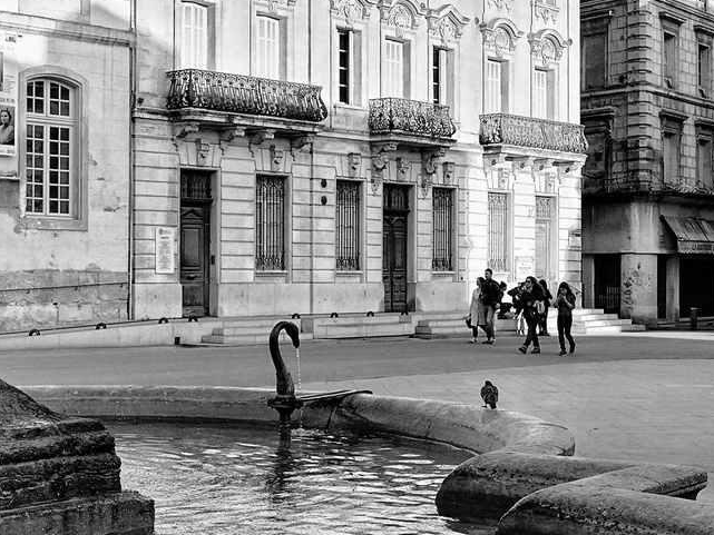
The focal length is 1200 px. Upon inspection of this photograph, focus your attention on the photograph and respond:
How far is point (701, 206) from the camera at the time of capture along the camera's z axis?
48733mm

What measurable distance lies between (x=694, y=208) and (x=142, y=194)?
26.8 m

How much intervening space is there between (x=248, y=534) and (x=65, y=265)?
2279cm

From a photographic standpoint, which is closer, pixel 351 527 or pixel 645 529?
pixel 645 529

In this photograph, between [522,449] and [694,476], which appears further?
[522,449]

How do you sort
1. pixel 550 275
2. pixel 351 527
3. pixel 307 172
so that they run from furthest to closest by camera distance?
1. pixel 550 275
2. pixel 307 172
3. pixel 351 527

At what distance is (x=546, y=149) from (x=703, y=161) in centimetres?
1134

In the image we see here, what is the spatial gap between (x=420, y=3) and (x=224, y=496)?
107 ft

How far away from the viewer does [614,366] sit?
18.9 meters

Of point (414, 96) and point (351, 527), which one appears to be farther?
point (414, 96)

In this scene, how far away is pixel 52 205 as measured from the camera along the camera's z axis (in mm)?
27202

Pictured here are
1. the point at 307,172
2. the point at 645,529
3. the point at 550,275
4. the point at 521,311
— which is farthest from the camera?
the point at 550,275

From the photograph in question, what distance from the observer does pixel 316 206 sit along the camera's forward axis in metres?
33.7

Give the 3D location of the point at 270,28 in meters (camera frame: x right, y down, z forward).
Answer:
(-2.41, -6.57, 32.80)

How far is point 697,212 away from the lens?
48783 mm

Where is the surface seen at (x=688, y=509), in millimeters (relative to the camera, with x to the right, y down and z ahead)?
(1183, 876, 4507)

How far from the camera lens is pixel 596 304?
47.1 metres

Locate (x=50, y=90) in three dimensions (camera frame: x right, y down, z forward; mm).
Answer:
(-7087, -4110, 27126)

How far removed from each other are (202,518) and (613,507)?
5.98ft

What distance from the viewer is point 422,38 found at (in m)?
37.5

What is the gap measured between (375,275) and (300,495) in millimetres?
29649

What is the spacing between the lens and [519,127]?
132 feet

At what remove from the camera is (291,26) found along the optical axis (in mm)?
33122
